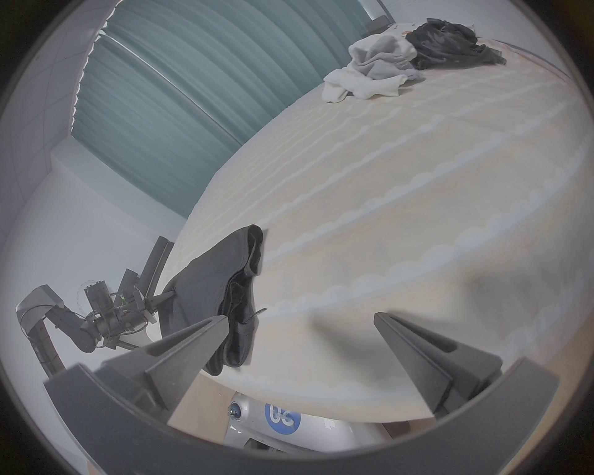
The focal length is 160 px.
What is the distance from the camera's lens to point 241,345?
0.502ft

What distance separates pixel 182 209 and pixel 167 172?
670mm

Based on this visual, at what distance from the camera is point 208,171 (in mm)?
1712

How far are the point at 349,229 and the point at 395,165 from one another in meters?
0.091

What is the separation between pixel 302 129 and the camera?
16.45 inches

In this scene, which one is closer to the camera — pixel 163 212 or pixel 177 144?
pixel 177 144

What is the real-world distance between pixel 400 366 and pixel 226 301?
17.0cm

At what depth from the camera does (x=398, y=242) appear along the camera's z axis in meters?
0.115

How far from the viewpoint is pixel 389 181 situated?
0.486 ft

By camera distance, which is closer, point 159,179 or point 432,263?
point 432,263

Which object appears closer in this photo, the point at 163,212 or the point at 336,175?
the point at 336,175

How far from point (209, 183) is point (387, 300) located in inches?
58.93

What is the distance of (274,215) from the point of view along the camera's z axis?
0.846 ft

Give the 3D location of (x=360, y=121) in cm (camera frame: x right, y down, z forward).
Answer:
(11.8, -21.4, 24.2)

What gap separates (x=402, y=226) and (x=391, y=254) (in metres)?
0.027

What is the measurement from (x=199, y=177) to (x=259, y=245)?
208.4 cm

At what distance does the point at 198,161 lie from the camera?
1.589 meters

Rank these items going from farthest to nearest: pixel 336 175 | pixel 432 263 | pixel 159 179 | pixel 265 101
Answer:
1. pixel 159 179
2. pixel 265 101
3. pixel 336 175
4. pixel 432 263

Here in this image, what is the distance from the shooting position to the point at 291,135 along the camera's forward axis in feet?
1.446

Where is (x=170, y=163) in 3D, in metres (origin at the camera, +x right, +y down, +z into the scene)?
(-1.544, -0.920, 1.546)

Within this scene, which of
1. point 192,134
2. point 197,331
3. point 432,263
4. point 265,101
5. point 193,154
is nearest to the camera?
point 197,331

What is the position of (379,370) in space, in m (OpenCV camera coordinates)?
(0.054, 0.086, 0.078)

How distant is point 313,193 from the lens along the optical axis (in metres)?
0.221
